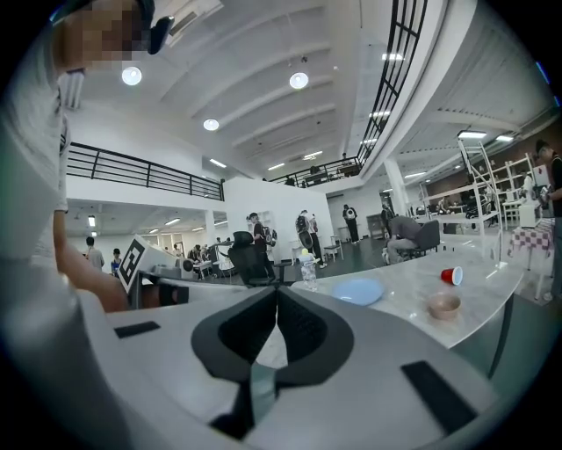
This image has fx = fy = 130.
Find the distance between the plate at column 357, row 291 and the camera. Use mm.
Roughly 557 millimeters from the viewpoint.
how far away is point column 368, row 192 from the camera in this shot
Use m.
Point column 368, row 192 sits about 5.537 meters away.
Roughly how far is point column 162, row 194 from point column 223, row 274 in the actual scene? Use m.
approx 3.012 meters
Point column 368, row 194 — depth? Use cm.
Roughly 553.7 centimeters from the viewpoint.
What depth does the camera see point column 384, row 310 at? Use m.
0.361 meters, roughly.
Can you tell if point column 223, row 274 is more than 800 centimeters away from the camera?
no
